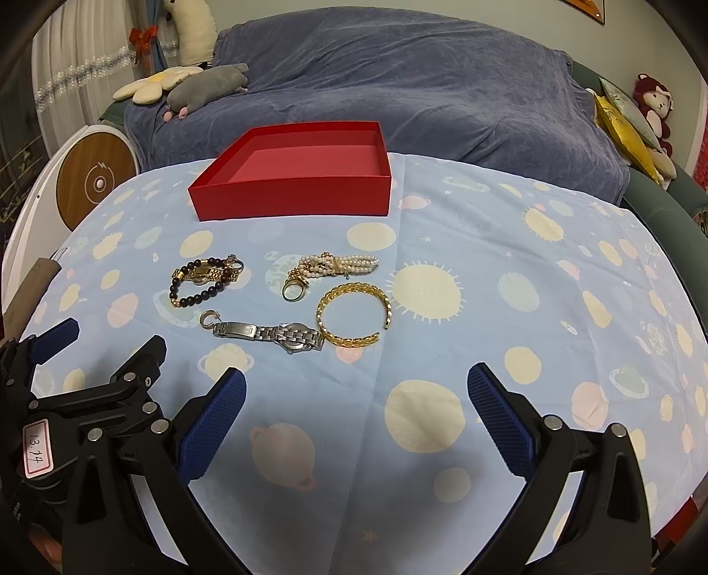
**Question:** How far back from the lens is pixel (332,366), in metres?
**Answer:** about 0.182 metres

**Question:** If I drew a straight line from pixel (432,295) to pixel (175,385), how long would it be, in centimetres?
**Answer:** about 22.0 centimetres

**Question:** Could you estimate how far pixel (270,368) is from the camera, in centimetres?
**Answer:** about 18.0 centimetres

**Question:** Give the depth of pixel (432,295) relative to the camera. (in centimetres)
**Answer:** about 22.3 centimetres

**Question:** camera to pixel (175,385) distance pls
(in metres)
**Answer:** about 0.164 metres

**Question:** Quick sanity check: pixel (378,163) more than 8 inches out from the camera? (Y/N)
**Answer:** Y

